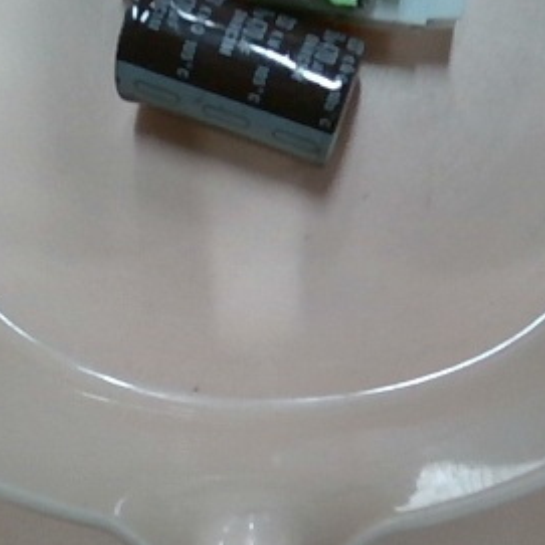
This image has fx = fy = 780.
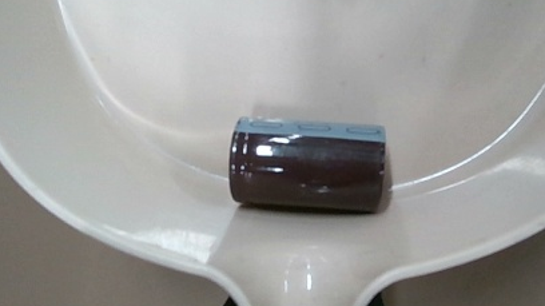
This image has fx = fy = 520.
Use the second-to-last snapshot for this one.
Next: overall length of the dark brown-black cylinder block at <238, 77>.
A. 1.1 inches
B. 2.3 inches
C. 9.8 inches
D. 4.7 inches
B. 2.3 inches
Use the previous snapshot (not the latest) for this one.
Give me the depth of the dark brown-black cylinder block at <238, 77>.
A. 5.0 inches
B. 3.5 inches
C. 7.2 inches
C. 7.2 inches
